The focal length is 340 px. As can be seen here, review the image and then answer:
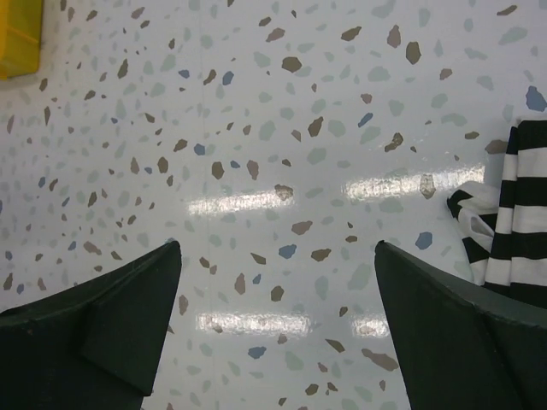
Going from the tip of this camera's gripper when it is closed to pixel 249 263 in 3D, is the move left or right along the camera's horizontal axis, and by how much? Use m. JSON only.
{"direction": "left", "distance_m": 0.029}

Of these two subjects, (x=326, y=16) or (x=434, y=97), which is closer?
(x=434, y=97)

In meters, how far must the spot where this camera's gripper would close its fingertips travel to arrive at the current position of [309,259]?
0.168

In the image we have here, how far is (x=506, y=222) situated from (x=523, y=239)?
15mm

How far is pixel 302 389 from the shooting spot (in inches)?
12.07

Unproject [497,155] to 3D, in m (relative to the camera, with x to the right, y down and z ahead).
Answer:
(0.173, -0.043, 0.266)

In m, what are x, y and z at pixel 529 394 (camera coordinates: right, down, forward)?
(0.046, 0.034, 0.061)

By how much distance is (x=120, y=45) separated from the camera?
0.411 m

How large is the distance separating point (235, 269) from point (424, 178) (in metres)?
0.196

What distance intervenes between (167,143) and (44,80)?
23.3 cm

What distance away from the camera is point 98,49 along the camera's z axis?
0.423 meters

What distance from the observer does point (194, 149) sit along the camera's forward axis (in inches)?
14.31

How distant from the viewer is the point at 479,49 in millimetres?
275

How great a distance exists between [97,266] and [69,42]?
0.985ft

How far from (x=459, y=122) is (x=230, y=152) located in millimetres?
213

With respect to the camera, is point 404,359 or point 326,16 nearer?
point 404,359

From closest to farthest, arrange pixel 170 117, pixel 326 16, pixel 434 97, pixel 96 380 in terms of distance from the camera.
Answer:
1. pixel 96 380
2. pixel 434 97
3. pixel 326 16
4. pixel 170 117

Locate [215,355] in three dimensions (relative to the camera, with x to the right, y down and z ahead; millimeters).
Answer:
(-65, 147, 339)

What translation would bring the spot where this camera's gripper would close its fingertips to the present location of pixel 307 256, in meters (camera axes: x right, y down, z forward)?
(0.026, 0.025, 0.164)

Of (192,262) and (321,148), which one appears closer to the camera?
(321,148)

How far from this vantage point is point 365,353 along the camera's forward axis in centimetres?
29.0

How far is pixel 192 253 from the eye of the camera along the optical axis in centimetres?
35.6

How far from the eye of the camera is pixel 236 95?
1.150 feet

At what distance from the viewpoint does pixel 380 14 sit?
1.000 ft

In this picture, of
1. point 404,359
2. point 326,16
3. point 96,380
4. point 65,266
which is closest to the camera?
point 96,380

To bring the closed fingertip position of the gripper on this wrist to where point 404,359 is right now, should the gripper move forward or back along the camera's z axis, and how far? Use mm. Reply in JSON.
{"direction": "back", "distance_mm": 34}

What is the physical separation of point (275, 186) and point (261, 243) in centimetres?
5.7
